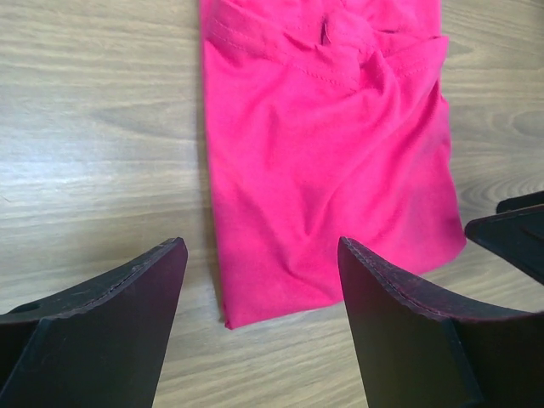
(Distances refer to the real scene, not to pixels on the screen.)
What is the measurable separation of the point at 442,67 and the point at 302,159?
174 millimetres

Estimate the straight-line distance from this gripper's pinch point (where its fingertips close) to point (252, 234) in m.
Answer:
0.06

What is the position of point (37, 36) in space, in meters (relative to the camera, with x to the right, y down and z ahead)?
(-0.119, -0.087, 0.166)

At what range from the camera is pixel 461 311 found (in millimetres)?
67

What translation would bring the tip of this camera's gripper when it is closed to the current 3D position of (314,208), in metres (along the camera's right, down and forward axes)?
(0.032, -0.016, 0.071)

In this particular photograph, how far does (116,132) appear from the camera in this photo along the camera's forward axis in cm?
18.1

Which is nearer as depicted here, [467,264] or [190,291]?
[190,291]

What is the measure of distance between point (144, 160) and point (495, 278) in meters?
0.34

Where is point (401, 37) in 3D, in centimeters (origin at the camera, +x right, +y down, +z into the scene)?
(9.5, -12.8, 24.6)

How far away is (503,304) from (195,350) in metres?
0.31

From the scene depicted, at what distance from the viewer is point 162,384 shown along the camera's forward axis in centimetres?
19.4

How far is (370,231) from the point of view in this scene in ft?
0.78

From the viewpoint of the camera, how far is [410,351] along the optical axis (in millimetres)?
74

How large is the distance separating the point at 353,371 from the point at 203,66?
0.24m

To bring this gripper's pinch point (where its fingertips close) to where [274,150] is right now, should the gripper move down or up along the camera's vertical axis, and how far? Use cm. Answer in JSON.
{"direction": "up", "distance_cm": 5.3}

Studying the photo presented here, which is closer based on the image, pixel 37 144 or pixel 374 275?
pixel 374 275

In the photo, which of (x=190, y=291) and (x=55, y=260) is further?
(x=190, y=291)

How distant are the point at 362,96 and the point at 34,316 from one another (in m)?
0.22

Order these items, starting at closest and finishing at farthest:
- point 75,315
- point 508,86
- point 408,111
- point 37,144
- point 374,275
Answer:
point 75,315
point 374,275
point 37,144
point 408,111
point 508,86

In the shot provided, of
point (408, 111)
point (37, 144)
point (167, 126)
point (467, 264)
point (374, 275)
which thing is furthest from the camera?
point (467, 264)

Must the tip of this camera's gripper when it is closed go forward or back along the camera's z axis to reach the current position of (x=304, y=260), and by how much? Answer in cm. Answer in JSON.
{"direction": "forward", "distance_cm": 7.2}

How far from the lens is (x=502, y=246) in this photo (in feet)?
0.70

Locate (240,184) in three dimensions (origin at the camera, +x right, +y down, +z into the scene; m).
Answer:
(-0.021, -0.015, 0.206)

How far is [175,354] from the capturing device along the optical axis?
19.7 centimetres

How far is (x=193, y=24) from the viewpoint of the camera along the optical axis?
7.81 inches

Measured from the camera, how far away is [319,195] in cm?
22.1

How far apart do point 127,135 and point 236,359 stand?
15.2 cm
